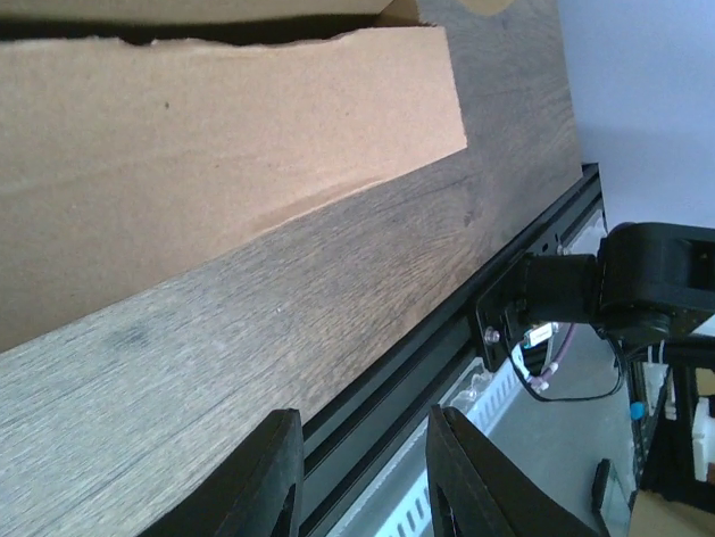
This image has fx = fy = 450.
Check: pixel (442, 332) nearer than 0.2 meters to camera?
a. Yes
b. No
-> b. No
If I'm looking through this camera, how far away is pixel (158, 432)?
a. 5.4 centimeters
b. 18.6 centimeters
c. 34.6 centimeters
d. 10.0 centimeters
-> b. 18.6 centimeters
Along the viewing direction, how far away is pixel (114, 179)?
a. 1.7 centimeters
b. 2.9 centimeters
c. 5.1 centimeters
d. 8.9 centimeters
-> d. 8.9 centimeters
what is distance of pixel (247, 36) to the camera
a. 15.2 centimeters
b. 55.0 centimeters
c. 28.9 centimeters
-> a. 15.2 centimeters
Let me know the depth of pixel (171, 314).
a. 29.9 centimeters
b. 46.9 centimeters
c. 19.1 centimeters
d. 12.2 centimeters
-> c. 19.1 centimeters
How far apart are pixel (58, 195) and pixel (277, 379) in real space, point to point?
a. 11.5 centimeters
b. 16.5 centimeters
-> b. 16.5 centimeters
